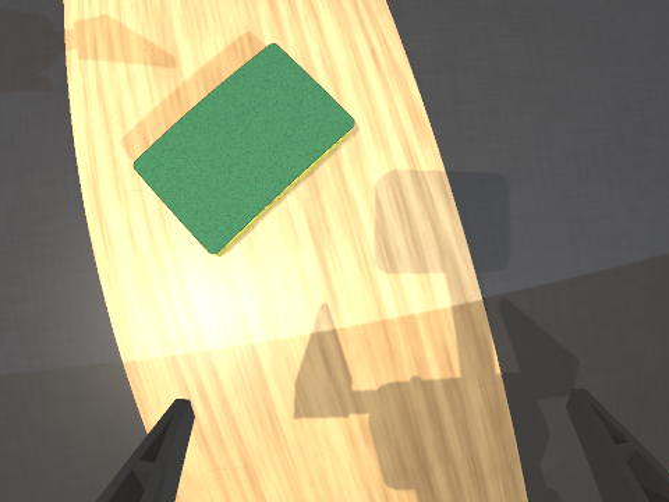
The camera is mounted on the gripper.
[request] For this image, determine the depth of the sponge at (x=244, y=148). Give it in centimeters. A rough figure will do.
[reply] About 25 cm
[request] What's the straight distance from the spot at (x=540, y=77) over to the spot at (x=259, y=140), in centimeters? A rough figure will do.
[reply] About 21 cm
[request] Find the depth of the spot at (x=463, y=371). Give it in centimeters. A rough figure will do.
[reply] About 29 cm
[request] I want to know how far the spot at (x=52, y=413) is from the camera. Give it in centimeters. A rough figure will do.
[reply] About 26 cm
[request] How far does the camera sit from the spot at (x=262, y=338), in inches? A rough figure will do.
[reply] About 11 in
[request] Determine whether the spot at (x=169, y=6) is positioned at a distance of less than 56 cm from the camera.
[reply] Yes
